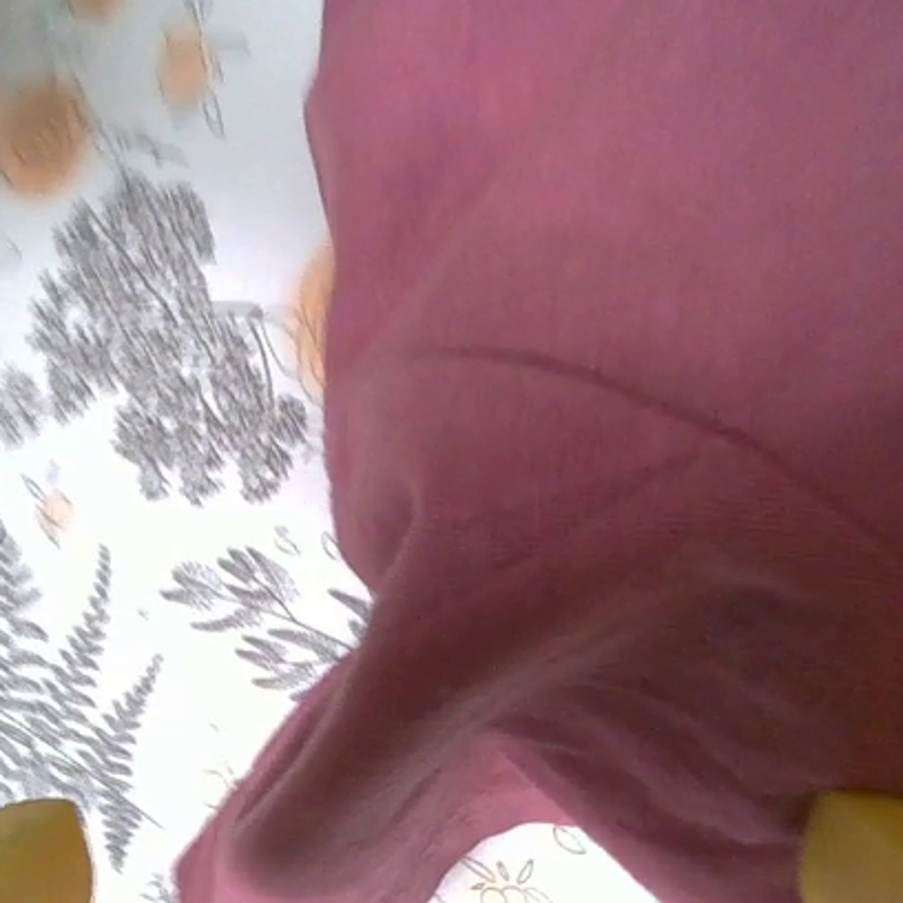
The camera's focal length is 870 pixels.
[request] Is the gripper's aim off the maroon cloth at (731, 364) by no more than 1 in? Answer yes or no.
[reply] no
